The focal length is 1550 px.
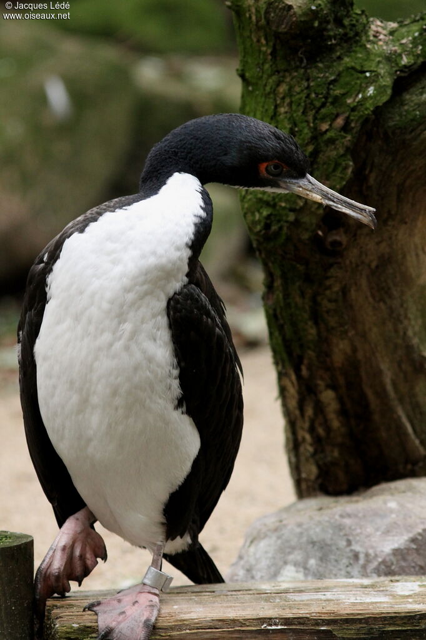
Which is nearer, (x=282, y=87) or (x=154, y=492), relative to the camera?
(x=154, y=492)

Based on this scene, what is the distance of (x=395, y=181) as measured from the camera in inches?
228

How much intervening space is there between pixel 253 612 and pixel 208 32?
20055 millimetres

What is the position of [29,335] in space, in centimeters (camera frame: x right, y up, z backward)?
(-56, -5, -471)

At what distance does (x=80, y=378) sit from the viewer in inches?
171

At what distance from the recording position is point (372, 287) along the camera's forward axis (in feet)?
20.7

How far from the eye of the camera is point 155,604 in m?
4.53

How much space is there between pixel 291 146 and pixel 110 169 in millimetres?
13126

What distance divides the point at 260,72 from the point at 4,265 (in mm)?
10759

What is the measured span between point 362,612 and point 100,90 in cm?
1365

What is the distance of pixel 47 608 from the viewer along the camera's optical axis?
4590 mm

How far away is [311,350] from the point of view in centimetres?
648

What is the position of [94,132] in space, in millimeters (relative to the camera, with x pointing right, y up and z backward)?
(-1316, 2077, -17281)

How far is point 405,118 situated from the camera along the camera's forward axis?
18.0 feet

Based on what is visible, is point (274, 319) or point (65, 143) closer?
point (274, 319)

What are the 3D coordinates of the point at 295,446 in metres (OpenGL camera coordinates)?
(0.38, -0.58, -7.06)

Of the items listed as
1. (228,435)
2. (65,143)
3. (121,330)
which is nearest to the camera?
(121,330)

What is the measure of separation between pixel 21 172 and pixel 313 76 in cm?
1064

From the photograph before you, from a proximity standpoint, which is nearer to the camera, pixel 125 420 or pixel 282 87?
pixel 125 420

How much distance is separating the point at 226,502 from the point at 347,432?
11.5ft

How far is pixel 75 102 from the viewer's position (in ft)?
55.4

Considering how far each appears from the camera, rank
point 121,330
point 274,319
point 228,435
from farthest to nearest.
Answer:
point 274,319
point 228,435
point 121,330

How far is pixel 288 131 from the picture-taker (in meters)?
5.73
